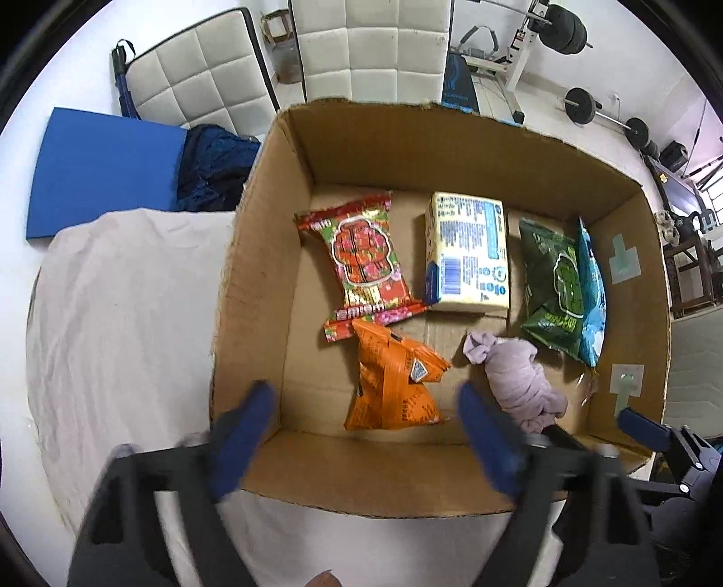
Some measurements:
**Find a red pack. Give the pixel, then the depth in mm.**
(362, 258), 219 mm

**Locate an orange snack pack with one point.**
(389, 379)

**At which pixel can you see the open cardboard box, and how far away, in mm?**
(253, 253), 167 mm

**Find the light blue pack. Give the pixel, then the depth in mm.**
(590, 289), 209 mm

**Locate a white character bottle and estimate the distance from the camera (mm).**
Can't see any white character bottle.

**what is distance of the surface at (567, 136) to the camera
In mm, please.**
1168

